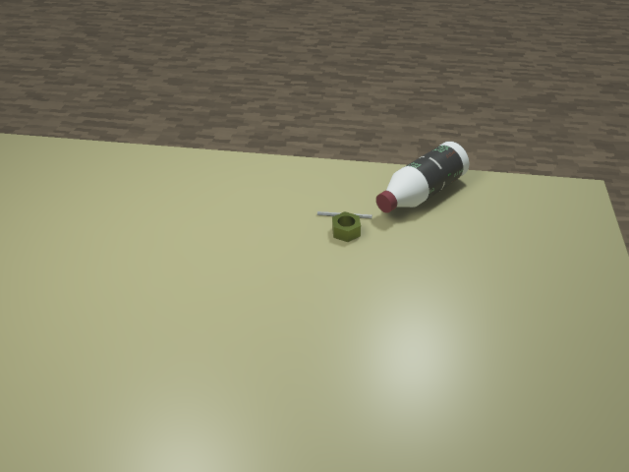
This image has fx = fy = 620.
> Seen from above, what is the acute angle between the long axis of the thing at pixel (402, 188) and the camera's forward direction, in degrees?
47°.
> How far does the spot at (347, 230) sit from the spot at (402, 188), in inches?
4 inches.
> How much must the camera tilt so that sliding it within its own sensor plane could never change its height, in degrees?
49°.
